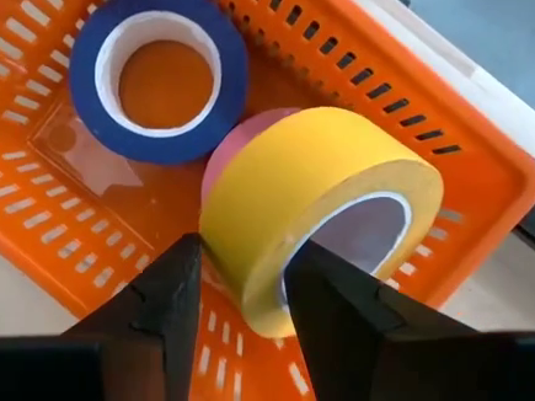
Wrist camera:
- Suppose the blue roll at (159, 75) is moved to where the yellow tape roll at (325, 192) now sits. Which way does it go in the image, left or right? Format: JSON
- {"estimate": "right"}
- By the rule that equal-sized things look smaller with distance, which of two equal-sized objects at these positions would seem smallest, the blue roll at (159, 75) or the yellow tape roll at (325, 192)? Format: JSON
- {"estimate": "the blue roll"}
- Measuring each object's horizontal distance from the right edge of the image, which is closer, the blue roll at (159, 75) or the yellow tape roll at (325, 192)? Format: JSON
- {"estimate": "the yellow tape roll"}
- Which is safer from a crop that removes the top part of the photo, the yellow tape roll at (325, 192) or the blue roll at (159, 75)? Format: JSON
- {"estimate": "the yellow tape roll"}
